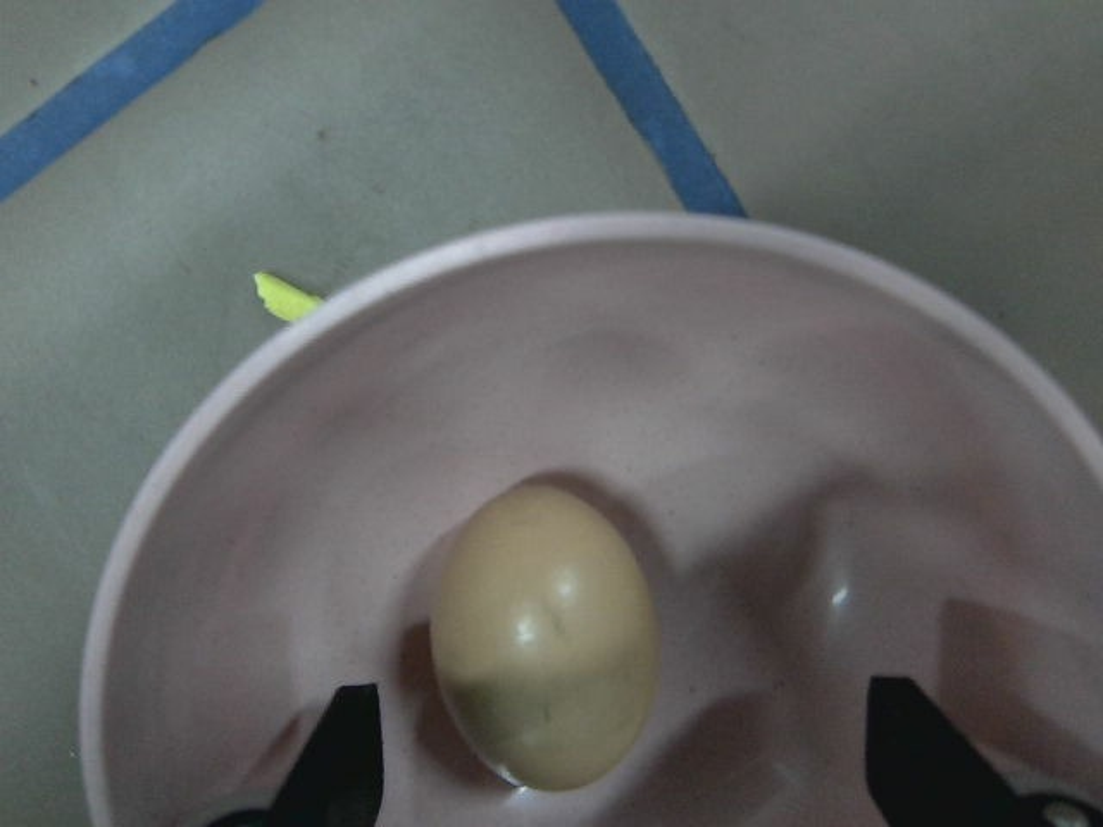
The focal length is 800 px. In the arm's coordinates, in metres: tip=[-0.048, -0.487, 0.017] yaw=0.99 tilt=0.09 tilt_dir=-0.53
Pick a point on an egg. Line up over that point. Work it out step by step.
Egg: at (542, 636)
Where the gripper would land: (617, 702)
Gap right in the picture ≈ -0.015 m
Gap up in the picture ≈ 0.021 m
Picture right, in the arm's axes = (cos(yaw), sin(yaw)) = (cos(0.99), sin(0.99)) = (0.549, 0.836)
Picture up, in the arm's axes = (-sin(yaw), cos(yaw)) = (-0.836, 0.549)
Move = gap right · picture right + gap up · picture up = -0.015 · (0.549, 0.836) + 0.021 · (-0.836, 0.549) = (-0.026, -0.001) m
New position = tip + move = (-0.048, -0.487) + (-0.026, -0.001) = (-0.074, -0.488) m
Distance to move = √((-0.026)² + (-0.001)²) = 0.026 m
Lined up before moving (within 0.02 m)? 0.026 ≥ 0.02, so no
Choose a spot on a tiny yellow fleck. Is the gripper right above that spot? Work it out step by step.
Tiny yellow fleck: at (285, 298)
Where the gripper would land: (617, 702)
Gap right in the picture ≈ -0.068 m
Gap up in the picture ≈ 0.080 m
Picture right, in the arm's axes = (cos(yaw), sin(yaw)) = (cos(0.99), sin(0.99)) = (0.549, 0.836)
Picture up, in the arm's axes = (-sin(yaw), cos(yaw)) = (-0.836, 0.549)
Move = gap right · picture right + gap up · picture up = -0.068 · (0.549, 0.836) + 0.080 · (-0.836, 0.549) = (-0.104, -0.013) m
New position = tip + move = (-0.048, -0.487) + (-0.104, -0.013) = (-0.152, -0.500) m
Distance to move = √((-0.104)² + (-0.013)²) = 0.105 m
Lined up (within 0.02 m)? 0.105 ≥ 0.02, so no
